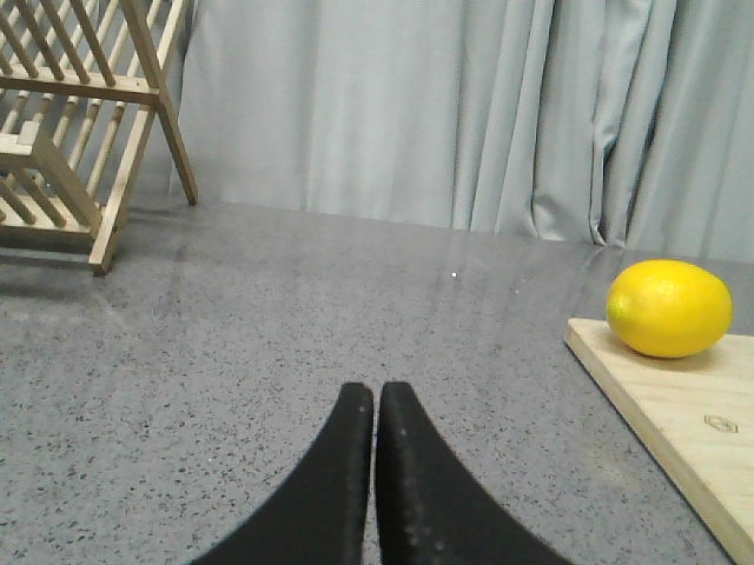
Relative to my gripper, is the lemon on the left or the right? right
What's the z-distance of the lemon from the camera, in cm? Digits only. 36.7
